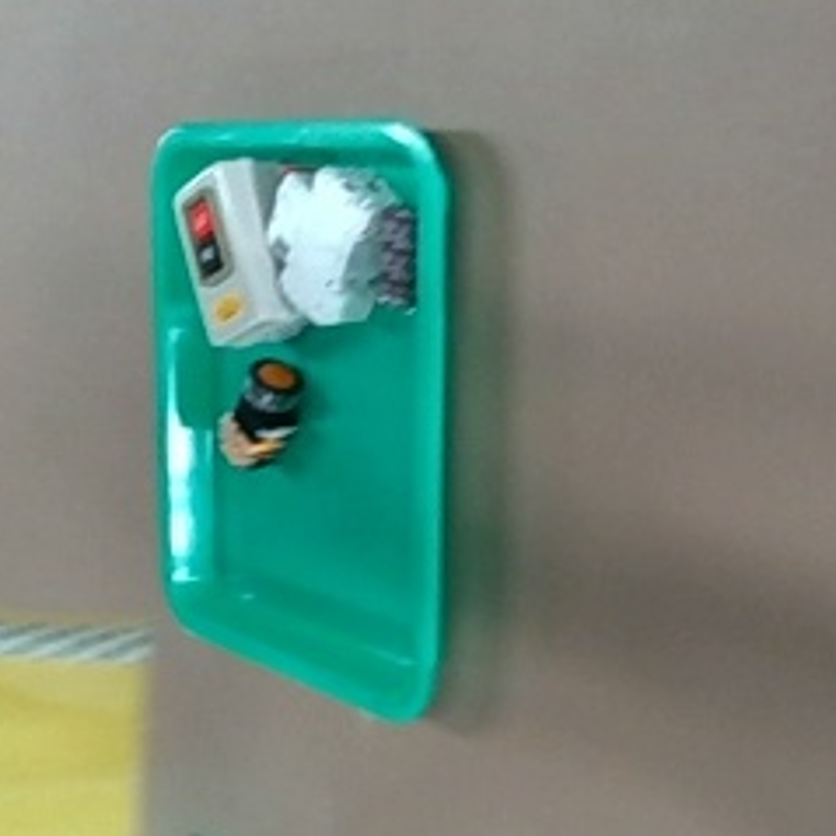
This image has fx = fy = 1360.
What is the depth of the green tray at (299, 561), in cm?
81.9
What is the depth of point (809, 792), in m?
0.620
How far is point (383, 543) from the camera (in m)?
0.802
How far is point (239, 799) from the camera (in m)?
0.978
